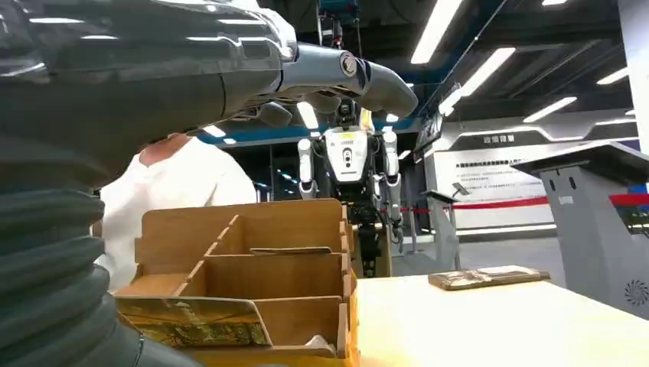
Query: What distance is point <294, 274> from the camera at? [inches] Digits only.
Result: 8.8
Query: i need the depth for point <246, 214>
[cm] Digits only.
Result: 30.8
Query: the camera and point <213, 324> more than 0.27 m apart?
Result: no
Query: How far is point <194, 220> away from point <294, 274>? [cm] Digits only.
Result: 13.6
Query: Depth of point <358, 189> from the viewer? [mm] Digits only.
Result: 1977
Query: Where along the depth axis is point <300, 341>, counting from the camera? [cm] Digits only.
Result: 18.1
